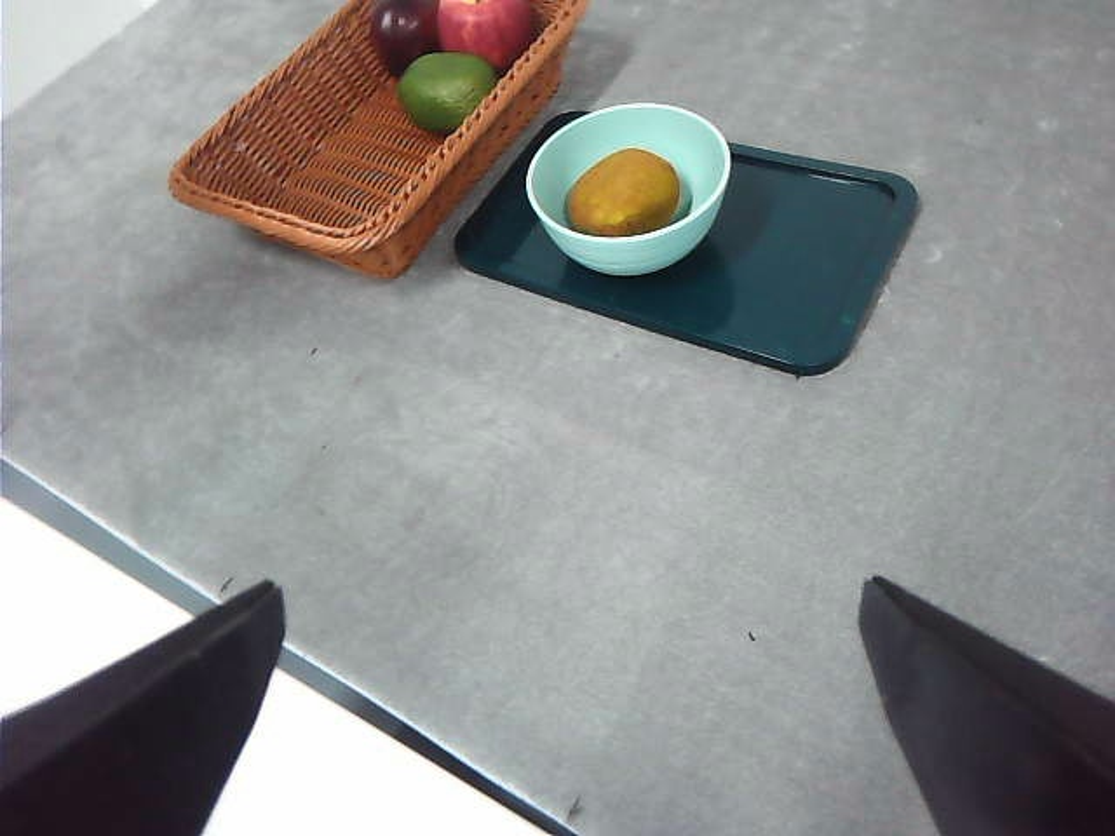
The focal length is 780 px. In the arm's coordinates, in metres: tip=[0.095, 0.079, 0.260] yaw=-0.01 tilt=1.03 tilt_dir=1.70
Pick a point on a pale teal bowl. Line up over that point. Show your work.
Pale teal bowl: at (661, 248)
Going straight down, the gripper lands: below the image
Gap right in the image ≈ 0.007 m
Gap up in the image ≈ 0.293 m
Image right, in the arm's axes = (cos(yaw), sin(yaw)) = (cos(-0.01), sin(-0.01)) = (1.000, -0.010)
Image up, in the arm's axes = (-sin(yaw), cos(yaw)) = (0.010, 1.000)
Move = gap right * image right + gap up * image up = 0.007 * (1.000, -0.010) + 0.293 * (0.010, 1.000) = (0.010, 0.293) m
Goal = tip + move = (0.095, 0.079) + (0.010, 0.293) = (0.105, 0.372) m
Distance to move = sqrt(0.010^2 + 0.293^2) = 0.293 m
Lined up before moving (within 0.02 m)? 0.293 >= 0.02, so no
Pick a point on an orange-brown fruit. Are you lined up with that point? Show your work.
Orange-brown fruit: at (624, 194)
Going straight down, the gripper lands: below the image
Gap right in the image ≈ -0.011 m
Gap up in the image ≈ 0.332 m
Image right, in the arm's axes = (cos(yaw), sin(yaw)) = (cos(-0.01), sin(-0.01)) = (1.000, -0.010)
Image up, in the arm's axes = (-sin(yaw), cos(yaw)) = (0.010, 1.000)
Move = gap right * image right + gap up * image up = -0.011 * (1.000, -0.010) + 0.332 * (0.010, 1.000) = (-0.008, 0.332) m
Goal = tip + move = (0.095, 0.079) + (-0.008, 0.332) = (0.087, 0.411) m
Distance to move = sqrt((-0.008)^2 + 0.332^2) = 0.332 m
Lined up (within 0.02 m)? 0.332 >= 0.02, so no
